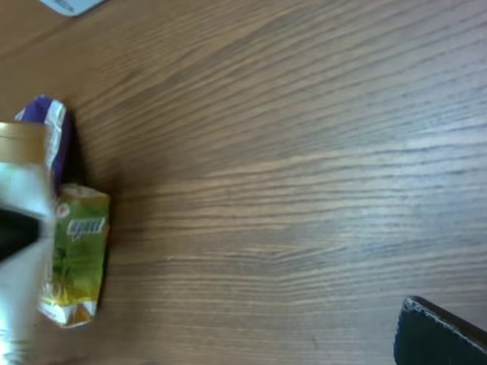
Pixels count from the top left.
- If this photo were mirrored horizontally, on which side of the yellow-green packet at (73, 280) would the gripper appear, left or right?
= left
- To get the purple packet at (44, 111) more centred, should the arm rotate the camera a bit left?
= yes
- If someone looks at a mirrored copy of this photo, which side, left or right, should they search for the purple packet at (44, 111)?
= right
